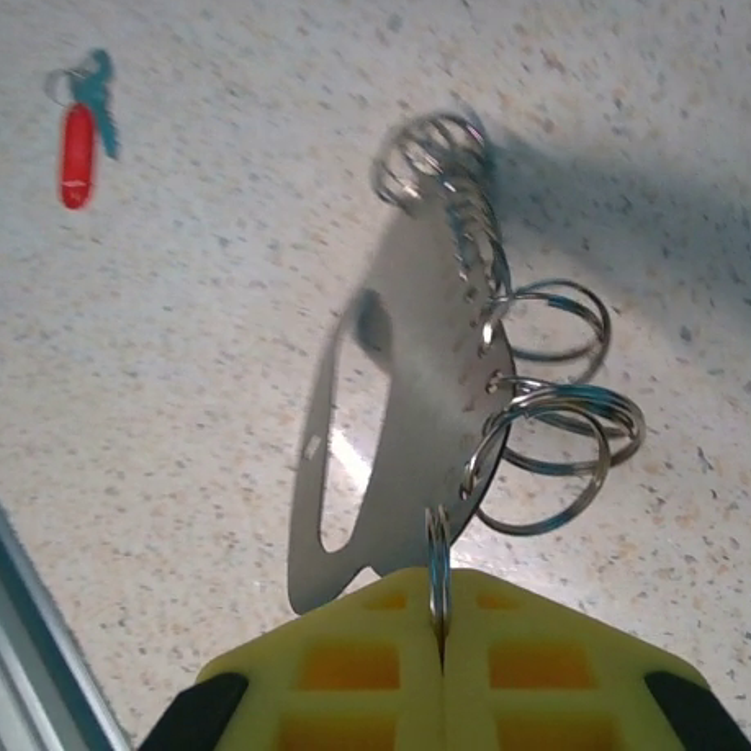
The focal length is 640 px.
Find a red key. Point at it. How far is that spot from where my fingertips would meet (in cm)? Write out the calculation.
Where the fingertips would meet: at (443, 602), depth ≈ 9.3 cm
Red key: at (77, 133), depth ≈ 30.1 cm
Forward = object depth − fingertip depth = 30.1 − 9.3 = 20.8 cm
Right of the fingertips ≈ -17.0 cm
Down from the fingertips ≈ -14.4 cm
Distance = √(forward² + right² + down²) = √(20.8² + (-17.0)² + (-14.4)²) = 30.5 cm
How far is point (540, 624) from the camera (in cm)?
7.3
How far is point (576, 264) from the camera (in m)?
0.189
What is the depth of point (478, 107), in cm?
20.5
